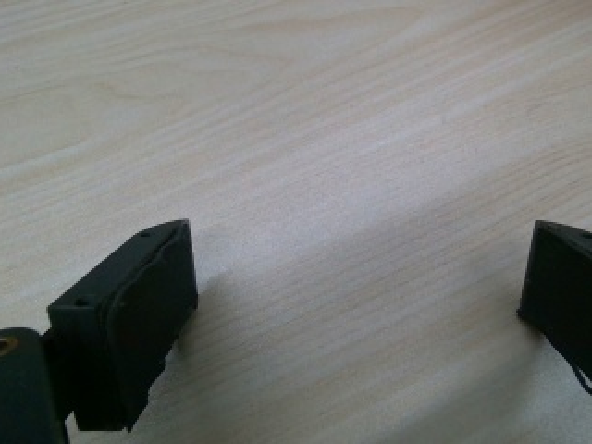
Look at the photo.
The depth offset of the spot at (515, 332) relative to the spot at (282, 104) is -3.9 cm.
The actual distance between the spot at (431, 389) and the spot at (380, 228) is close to 4.3 cm.
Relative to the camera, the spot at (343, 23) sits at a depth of 15.2 cm.
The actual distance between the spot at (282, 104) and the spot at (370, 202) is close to 4.7 cm.
